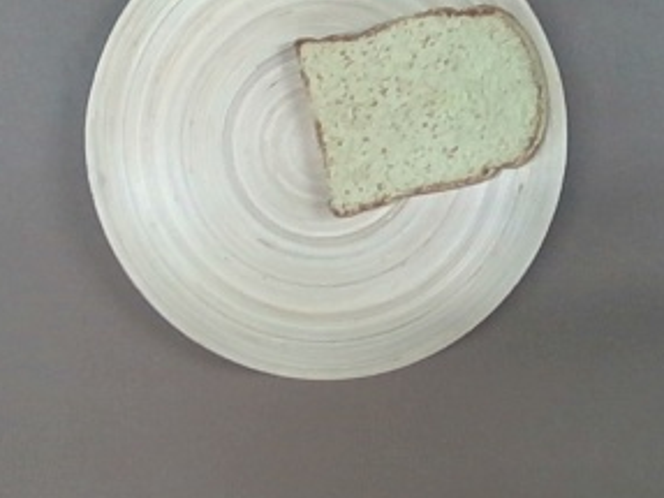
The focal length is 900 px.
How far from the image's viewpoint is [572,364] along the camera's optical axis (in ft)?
2.08

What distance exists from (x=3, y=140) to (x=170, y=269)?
148 millimetres

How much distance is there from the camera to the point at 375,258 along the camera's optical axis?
0.60 meters

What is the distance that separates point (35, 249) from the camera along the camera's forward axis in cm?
60.4

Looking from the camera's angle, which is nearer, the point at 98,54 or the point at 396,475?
the point at 98,54

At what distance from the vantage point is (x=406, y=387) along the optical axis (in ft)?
2.07

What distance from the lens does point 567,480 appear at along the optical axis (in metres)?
0.64

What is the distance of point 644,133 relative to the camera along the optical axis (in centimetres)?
61.5

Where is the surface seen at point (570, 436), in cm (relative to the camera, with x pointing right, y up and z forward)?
(16.3, -13.0, 64.0)

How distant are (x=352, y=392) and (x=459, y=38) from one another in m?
0.25

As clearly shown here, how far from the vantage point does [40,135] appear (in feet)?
1.95

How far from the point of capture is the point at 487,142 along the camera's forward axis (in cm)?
56.3

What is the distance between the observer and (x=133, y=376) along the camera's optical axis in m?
0.62

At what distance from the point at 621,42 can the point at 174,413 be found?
39.2cm

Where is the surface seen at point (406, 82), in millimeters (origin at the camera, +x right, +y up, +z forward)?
(45, 104, 562)

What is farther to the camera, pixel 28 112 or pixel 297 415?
pixel 297 415

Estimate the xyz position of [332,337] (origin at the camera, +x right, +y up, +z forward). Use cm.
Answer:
(-0.1, -5.7, 59.3)

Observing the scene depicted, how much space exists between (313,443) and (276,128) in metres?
0.22

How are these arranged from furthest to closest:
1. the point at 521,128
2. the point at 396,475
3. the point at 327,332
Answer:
the point at 396,475, the point at 327,332, the point at 521,128

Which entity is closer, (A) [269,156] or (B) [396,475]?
(A) [269,156]

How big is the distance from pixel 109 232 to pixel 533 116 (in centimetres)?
27.2

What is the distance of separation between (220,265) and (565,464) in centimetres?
27.8

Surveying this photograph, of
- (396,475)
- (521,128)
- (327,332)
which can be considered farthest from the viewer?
(396,475)
